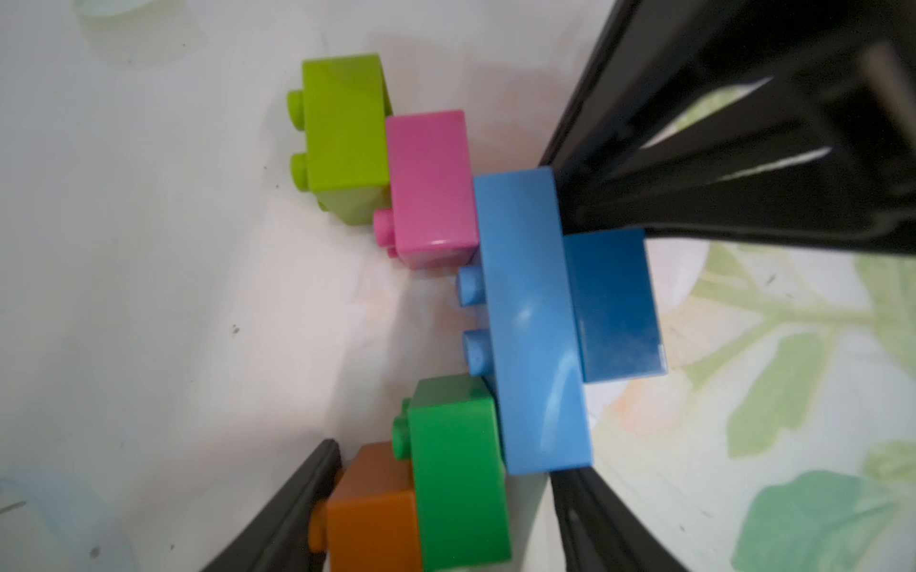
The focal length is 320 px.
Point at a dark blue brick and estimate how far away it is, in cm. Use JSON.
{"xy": [614, 306], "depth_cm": 7.5}
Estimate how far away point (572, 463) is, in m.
0.072
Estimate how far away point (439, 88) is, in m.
0.116
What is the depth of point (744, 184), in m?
0.069
